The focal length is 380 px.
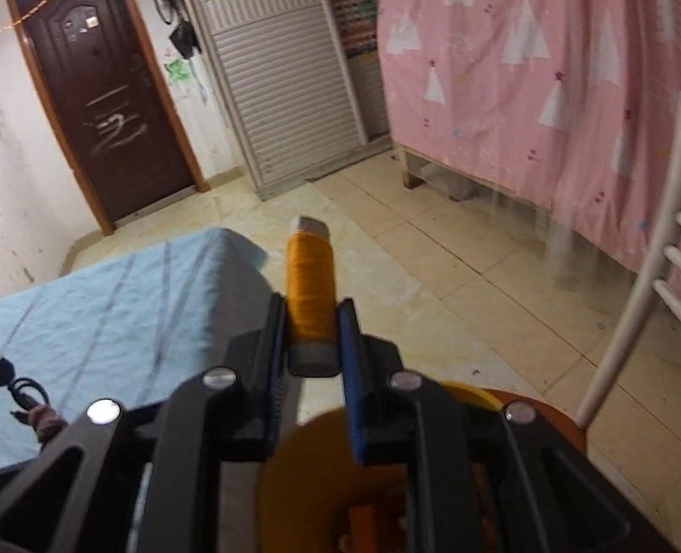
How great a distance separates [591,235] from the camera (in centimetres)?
90.8

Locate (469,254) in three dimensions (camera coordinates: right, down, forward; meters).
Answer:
(0.497, -0.072, 1.389)

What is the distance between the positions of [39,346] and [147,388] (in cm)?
17.8

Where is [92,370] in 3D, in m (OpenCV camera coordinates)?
(-0.197, 0.084, 0.250)

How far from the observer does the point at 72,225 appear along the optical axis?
2279 mm

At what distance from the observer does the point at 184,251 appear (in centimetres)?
36.5

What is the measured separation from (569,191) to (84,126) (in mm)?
2826

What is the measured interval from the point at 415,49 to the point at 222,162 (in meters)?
1.739

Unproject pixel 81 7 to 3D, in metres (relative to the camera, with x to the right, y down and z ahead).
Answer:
(-1.766, -1.782, 1.603)

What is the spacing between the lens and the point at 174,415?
6.8cm

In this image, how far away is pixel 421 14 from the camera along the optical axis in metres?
1.189

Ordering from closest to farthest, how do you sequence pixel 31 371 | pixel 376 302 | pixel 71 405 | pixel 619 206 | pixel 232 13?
pixel 71 405
pixel 31 371
pixel 619 206
pixel 376 302
pixel 232 13

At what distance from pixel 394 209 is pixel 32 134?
2473 mm

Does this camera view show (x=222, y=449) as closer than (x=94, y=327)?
Yes

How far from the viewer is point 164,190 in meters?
2.534

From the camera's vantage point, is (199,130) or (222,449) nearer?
(222,449)

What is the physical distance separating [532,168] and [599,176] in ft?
0.852

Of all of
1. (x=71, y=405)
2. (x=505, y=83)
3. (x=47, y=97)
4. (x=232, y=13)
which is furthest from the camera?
(x=47, y=97)

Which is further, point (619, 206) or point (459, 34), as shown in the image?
point (459, 34)

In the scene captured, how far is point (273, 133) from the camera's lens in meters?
2.011

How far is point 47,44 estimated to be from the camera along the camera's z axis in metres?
1.605

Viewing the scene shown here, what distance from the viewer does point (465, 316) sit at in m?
1.175

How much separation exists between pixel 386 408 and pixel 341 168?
230.7 cm
